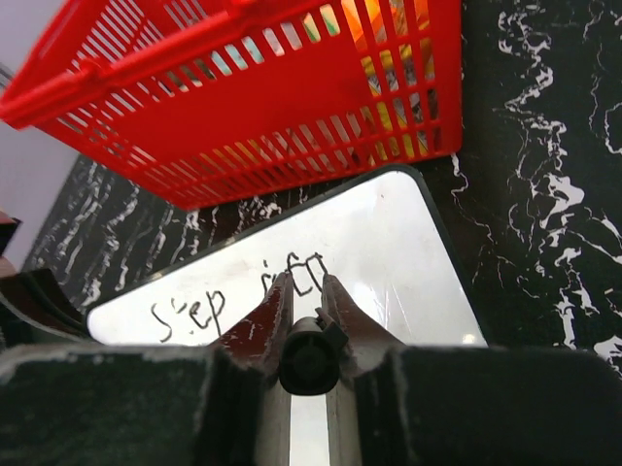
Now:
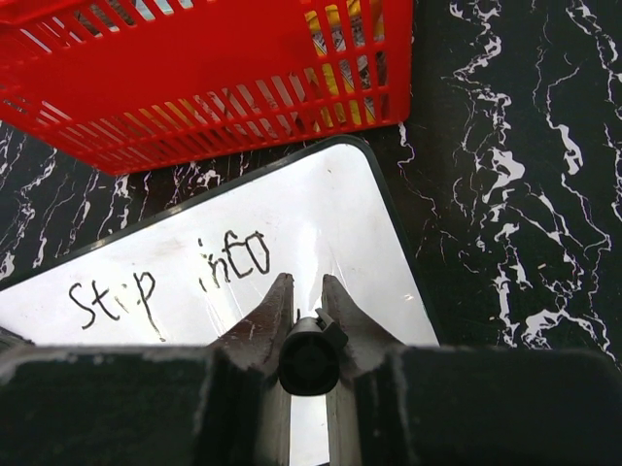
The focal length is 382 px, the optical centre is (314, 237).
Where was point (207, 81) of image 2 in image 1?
[272, 122]
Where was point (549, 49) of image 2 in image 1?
[604, 75]
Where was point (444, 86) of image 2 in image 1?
[496, 118]
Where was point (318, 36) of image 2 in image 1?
[373, 78]
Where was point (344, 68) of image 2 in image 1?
[397, 105]
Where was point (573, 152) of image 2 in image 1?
out of view
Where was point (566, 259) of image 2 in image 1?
out of view
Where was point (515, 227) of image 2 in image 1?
[577, 252]
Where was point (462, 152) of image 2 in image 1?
[516, 180]
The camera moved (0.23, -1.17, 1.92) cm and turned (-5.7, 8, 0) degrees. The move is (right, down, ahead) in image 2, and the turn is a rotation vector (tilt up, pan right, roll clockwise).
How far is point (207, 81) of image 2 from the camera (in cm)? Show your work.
In image 1: (272, 122)
Lens distortion: small
Without the rotation = (272, 122) rotated by (5.7, -8, 0) degrees = (214, 75)
Shift in x = 214 - 207 = 7 px, too small to triangulate
Estimated depth ≈ 32.2 cm
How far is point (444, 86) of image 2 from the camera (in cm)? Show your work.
In image 1: (496, 118)
Lens distortion: small
Without the rotation = (496, 118) rotated by (5.7, -8, 0) degrees = (439, 83)
Shift in x = 439 - 444 = -5 px, too small to triangulate
Estimated depth ≈ 39.5 cm
